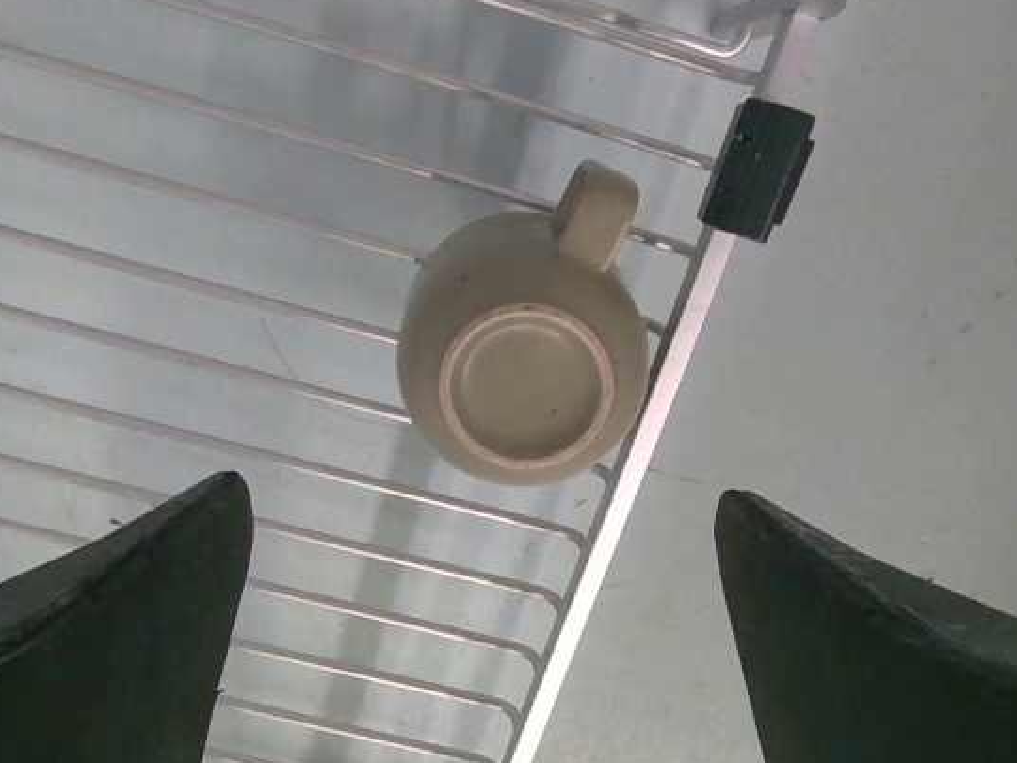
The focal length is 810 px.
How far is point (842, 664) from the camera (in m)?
0.09
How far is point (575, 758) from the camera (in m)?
0.34
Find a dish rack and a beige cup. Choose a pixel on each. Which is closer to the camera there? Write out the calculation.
Dish rack: pixel (81, 181), depth ≈ 26.6 cm
Beige cup: pixel (526, 351), depth ≈ 18.4 cm
Depths: 18.4 < 26.6
Answer: beige cup
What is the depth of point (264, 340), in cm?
28.3
